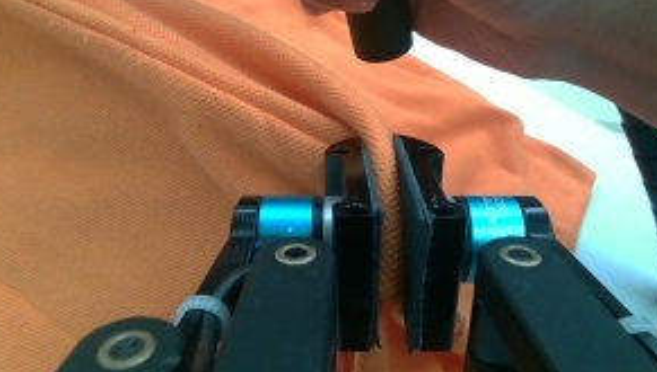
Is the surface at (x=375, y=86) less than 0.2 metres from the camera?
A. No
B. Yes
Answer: A.
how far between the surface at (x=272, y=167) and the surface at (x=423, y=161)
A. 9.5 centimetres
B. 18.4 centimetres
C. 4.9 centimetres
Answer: C.
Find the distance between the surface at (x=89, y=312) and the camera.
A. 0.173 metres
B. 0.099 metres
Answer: A.
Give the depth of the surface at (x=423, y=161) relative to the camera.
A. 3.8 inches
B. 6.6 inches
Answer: A.
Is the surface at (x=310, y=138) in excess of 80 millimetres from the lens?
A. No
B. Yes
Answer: B.
